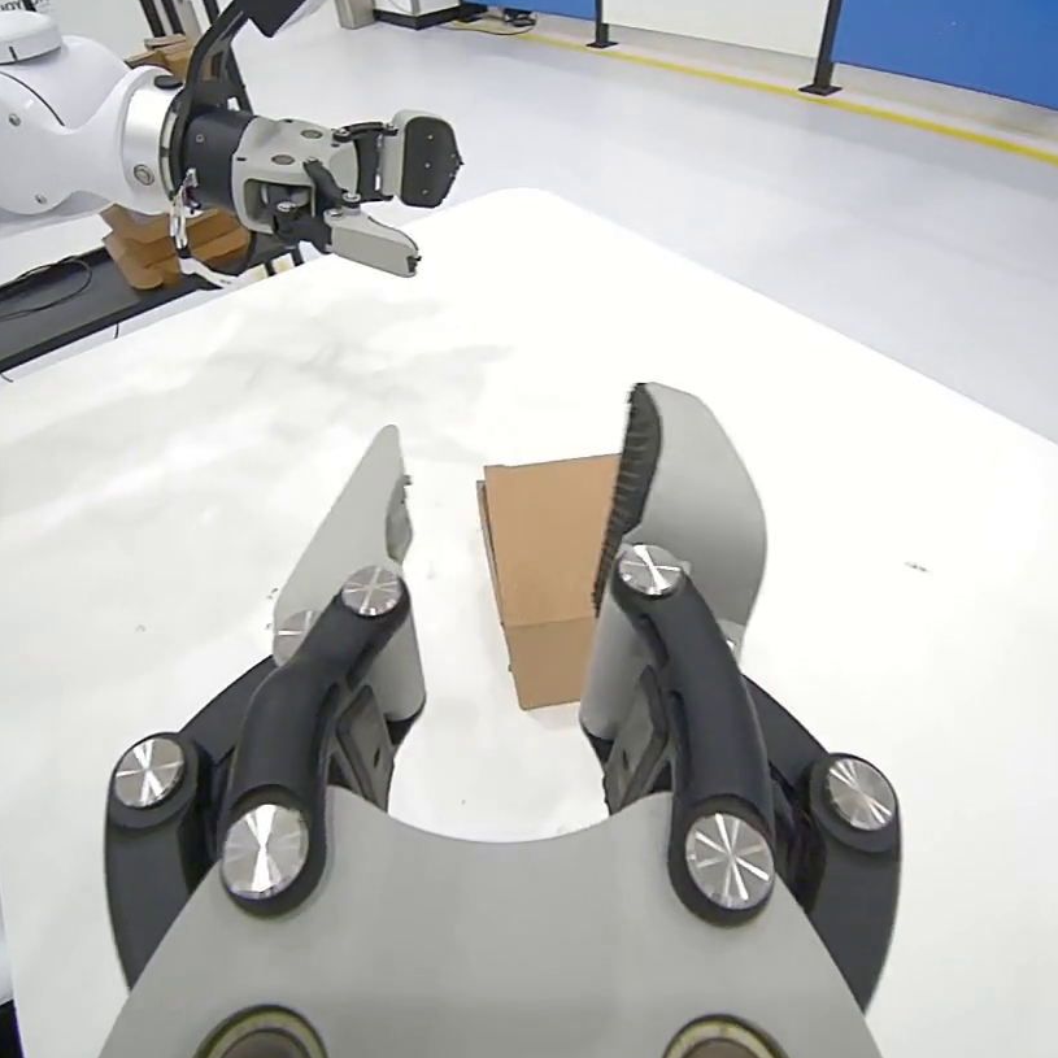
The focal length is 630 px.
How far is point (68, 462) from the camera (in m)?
0.459
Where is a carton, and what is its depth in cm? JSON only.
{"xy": [541, 579], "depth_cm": 25.7}
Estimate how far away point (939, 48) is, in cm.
227.0
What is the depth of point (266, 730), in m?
0.068
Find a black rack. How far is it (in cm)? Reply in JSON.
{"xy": [61, 312], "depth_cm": 124.4}
